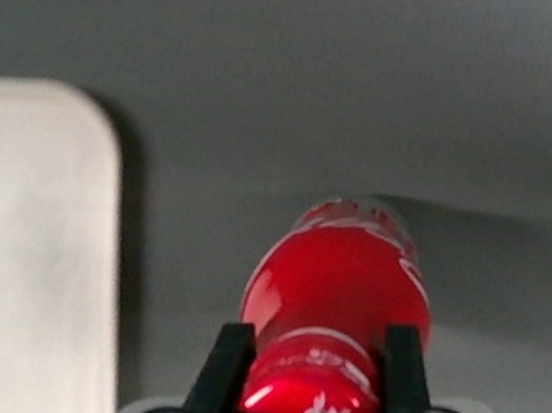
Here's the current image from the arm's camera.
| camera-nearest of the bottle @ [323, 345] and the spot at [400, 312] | The bottle @ [323, 345] |
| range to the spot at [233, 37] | 12.3 inches |
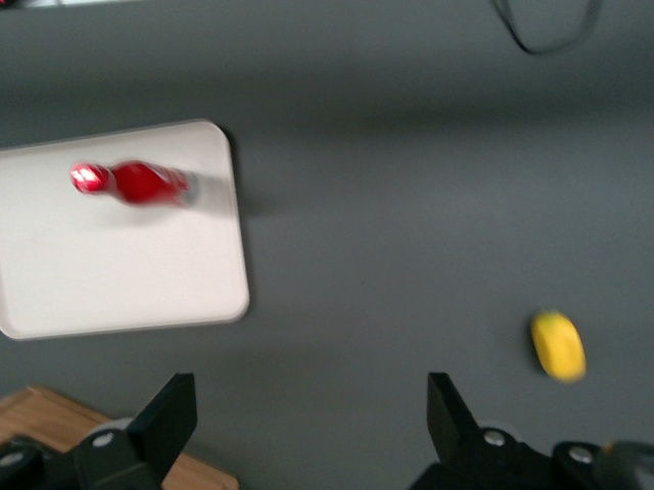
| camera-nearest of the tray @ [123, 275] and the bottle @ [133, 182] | The bottle |
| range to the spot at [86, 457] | 3.7 inches |
